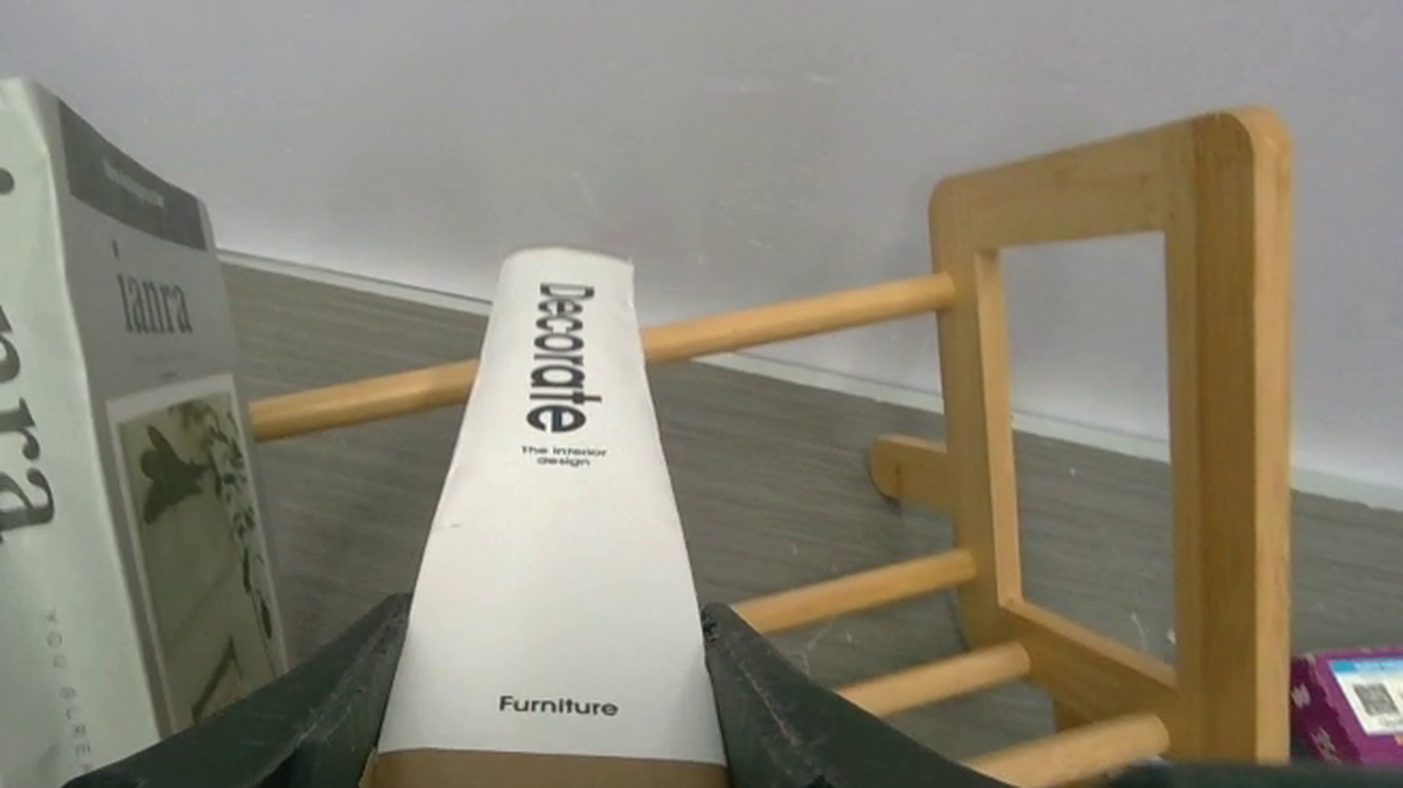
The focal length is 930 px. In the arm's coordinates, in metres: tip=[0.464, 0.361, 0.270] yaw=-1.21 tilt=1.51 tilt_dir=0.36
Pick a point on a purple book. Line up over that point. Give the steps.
Purple book: pixel (1391, 703)
Where the gripper would land: (553, 619)
Error right in the image ≈ 0.310 m
Error up in the image ≈ 0.067 m (measured in the arm's xy plane; from this camera angle, the point appears below the landing spot)
Image right, in the arm's axes = (cos(yaw), sin(yaw)) = (cos(-1.21), sin(-1.21)) = (0.353, -0.936)
Image up, in the arm's axes = (-sin(yaw), cos(yaw)) = (0.936, 0.353)
Move = error right × image right + error up × image up = 0.310 × (0.353, -0.936) + 0.067 × (0.936, 0.353) = (0.172, -0.267) m
Goal = tip + move = (0.464, 0.361) + (0.172, -0.267) = (0.636, 0.094) m
Length of the move = √(0.172² + (-0.267)²) = 0.318 m
Lined up before moving (within 0.02 m)? 0.318 ≥ 0.02, so no
